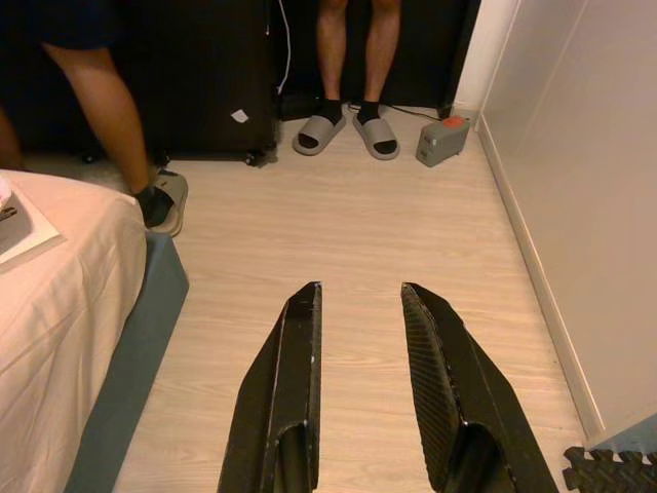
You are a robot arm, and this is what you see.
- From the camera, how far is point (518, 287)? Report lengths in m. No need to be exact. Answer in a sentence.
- Relative to the camera, point (518, 287) sits at a depth of 1.09 metres.
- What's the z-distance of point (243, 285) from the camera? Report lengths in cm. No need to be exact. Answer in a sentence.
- From where the picture was taken, point (243, 285) is about 106 centimetres away.
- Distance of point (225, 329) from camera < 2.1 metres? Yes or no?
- Yes.
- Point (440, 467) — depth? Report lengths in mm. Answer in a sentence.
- Point (440, 467) is at a depth of 76 millimetres.
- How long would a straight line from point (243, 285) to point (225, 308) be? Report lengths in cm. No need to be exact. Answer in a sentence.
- The direct distance between point (243, 285) and point (225, 308) works out to 8 centimetres.
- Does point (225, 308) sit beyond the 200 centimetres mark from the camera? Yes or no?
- No.
